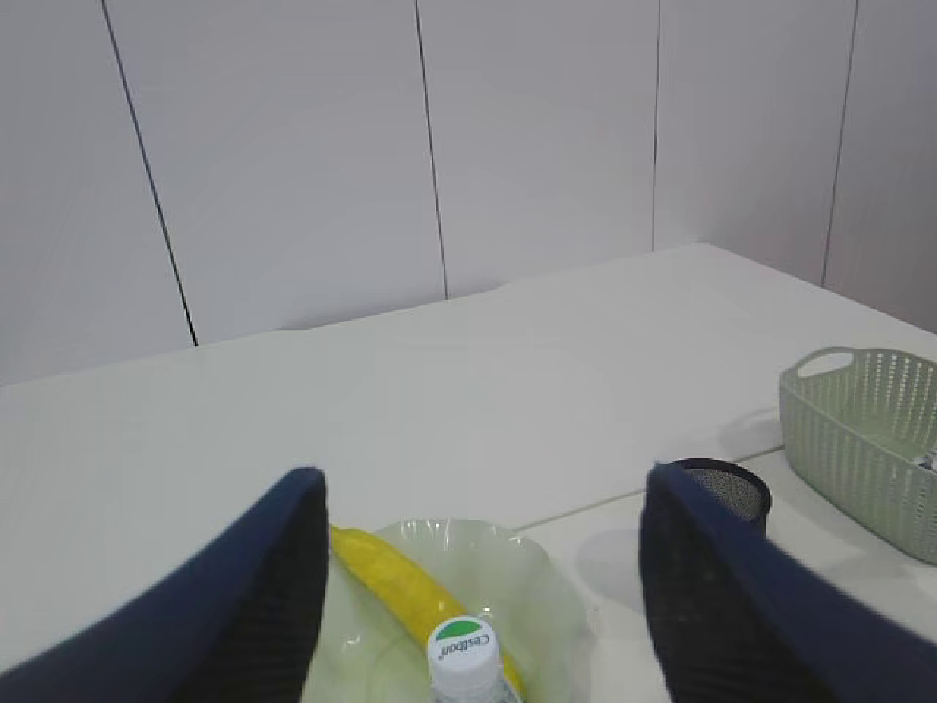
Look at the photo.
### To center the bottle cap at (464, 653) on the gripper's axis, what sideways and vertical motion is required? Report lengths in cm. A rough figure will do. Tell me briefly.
Move the gripper 1 centimeter to the left and 17 centimeters down.

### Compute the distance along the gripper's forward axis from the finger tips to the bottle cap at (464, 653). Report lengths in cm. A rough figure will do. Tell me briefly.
14 centimeters.

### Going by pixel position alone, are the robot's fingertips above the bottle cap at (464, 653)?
Yes.

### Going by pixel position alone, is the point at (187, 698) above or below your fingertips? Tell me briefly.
The point at (187, 698) appears below the fingertips in the image.

